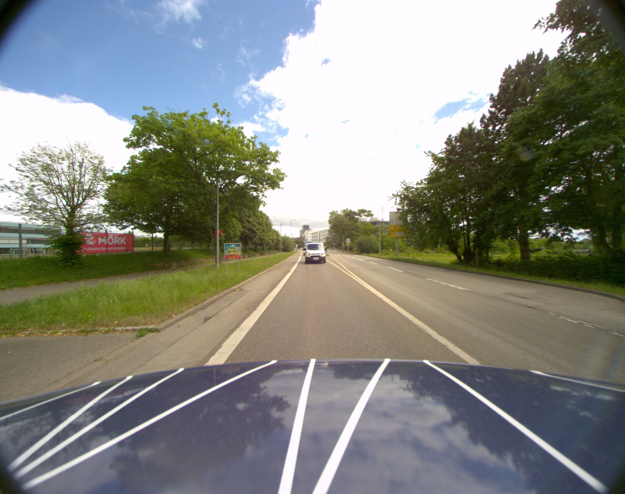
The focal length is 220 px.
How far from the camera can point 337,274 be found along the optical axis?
12.8m

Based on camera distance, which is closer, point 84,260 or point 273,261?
point 84,260

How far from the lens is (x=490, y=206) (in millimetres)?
17327

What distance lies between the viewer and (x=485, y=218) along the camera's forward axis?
55.3 feet

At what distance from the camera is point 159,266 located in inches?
727

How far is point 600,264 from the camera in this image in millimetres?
11362

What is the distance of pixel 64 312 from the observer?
16.7 feet

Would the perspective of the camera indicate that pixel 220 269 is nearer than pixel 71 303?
No

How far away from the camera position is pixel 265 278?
12181mm

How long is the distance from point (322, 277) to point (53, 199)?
52.9 ft

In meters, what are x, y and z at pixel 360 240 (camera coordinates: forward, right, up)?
(46.59, 9.87, 1.99)

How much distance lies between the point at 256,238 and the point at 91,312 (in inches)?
1351

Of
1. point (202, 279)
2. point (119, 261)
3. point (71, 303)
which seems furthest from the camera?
point (119, 261)

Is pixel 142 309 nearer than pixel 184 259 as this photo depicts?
Yes

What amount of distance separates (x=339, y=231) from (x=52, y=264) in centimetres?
6523

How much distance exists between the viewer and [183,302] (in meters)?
6.12

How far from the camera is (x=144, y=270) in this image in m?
16.9

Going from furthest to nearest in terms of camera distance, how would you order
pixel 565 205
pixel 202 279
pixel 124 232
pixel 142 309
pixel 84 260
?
pixel 124 232 → pixel 84 260 → pixel 565 205 → pixel 202 279 → pixel 142 309

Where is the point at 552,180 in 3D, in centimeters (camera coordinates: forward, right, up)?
(1155, 1255, 363)

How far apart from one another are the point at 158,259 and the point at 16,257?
8498 mm

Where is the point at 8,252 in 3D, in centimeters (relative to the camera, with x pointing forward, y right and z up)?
(1126, -1566, -15)

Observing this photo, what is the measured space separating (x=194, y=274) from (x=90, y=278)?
22.1 feet

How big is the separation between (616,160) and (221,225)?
70.0 feet
